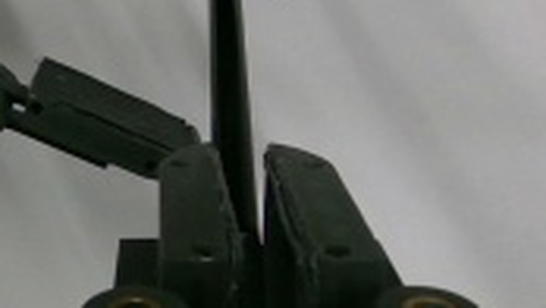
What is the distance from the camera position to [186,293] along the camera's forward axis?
0.248 ft

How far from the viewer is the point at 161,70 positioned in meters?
0.219

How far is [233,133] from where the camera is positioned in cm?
10.3

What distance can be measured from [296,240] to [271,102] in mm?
132

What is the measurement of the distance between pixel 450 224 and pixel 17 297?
0.128 metres

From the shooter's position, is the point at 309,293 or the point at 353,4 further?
the point at 353,4

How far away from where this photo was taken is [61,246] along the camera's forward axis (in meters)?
0.202

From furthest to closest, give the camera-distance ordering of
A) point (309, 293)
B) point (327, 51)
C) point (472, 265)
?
point (327, 51)
point (472, 265)
point (309, 293)

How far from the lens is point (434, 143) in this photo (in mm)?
208

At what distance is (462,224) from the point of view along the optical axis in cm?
20.1

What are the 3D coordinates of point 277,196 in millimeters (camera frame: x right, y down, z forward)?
(0, 6, 93)

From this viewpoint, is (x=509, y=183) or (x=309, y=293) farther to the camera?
(x=509, y=183)

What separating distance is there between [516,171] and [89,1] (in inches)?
5.70

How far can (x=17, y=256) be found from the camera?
0.201 metres

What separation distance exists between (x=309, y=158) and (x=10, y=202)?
5.28 inches

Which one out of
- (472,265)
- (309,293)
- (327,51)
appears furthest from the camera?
(327,51)

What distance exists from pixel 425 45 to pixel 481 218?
0.055 metres

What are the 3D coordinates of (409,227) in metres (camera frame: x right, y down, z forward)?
(0.038, 0.021, 0.201)

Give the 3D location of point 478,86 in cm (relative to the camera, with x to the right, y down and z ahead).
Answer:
(6.0, -2.0, 21.3)

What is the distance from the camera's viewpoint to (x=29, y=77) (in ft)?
0.721

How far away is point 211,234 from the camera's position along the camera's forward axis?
0.263 feet

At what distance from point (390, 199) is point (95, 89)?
0.095 m
